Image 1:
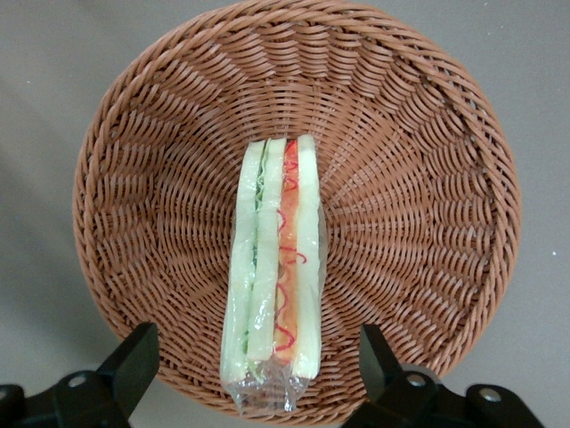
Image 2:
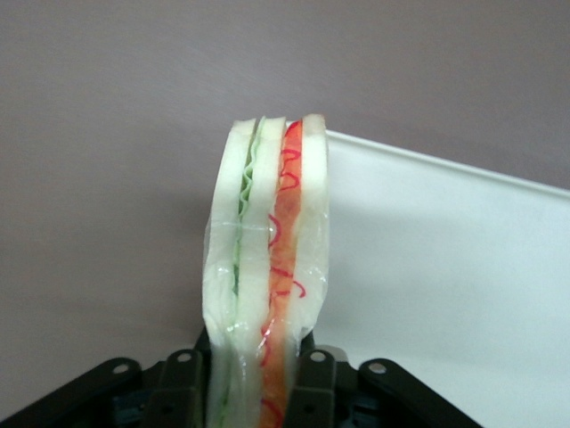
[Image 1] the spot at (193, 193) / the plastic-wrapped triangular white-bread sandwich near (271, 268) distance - 0.11 metres
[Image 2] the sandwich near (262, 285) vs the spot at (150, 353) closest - the sandwich near (262, 285)
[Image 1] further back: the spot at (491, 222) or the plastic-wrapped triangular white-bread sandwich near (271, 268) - the spot at (491, 222)
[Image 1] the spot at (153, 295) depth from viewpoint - 0.28 metres
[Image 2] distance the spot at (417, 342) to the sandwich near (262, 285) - 0.20 metres
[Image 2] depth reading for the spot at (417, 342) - 0.28 metres
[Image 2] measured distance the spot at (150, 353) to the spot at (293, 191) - 0.21 metres
